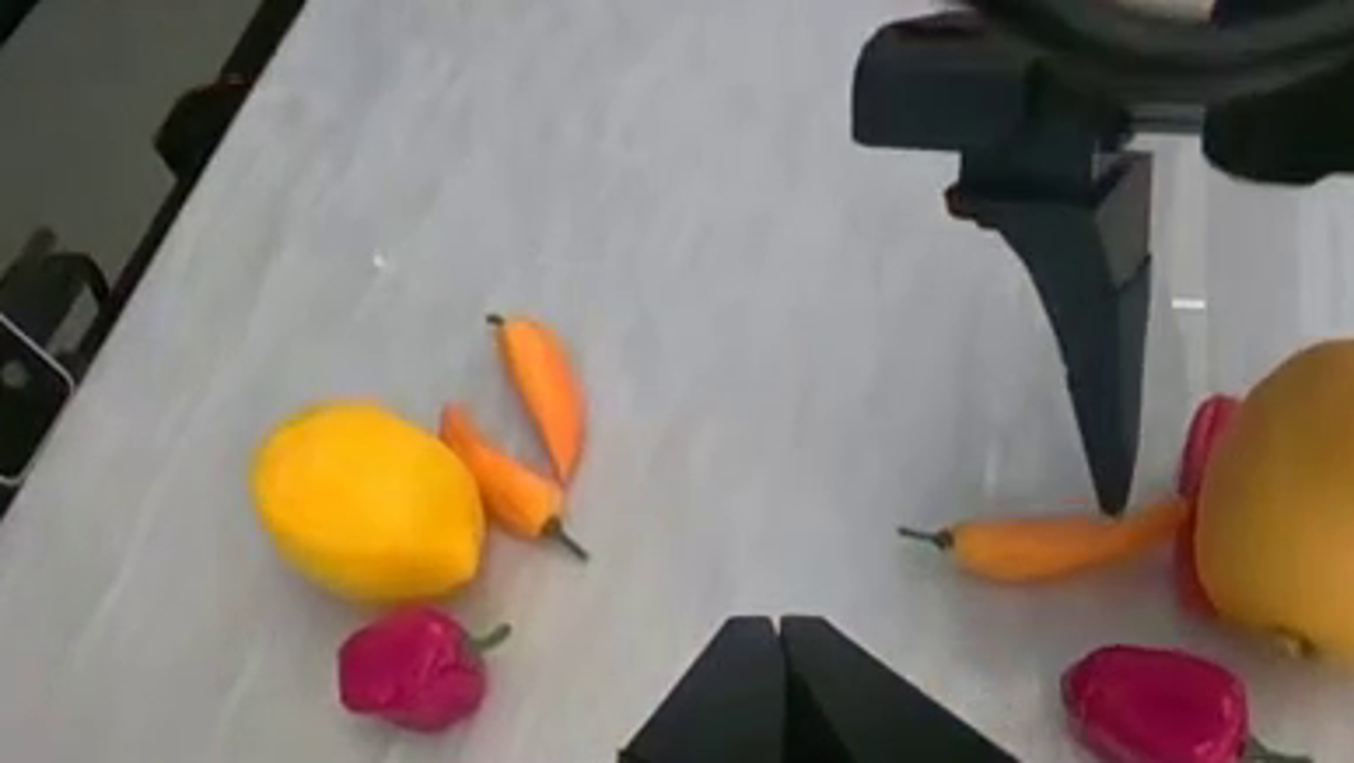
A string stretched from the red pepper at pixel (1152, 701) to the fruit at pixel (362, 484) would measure 0.185 metres.
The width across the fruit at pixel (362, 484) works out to 0.055 metres.
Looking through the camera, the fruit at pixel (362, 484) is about 0.276 metres away.
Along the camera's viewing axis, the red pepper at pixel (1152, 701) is 0.236 metres out.
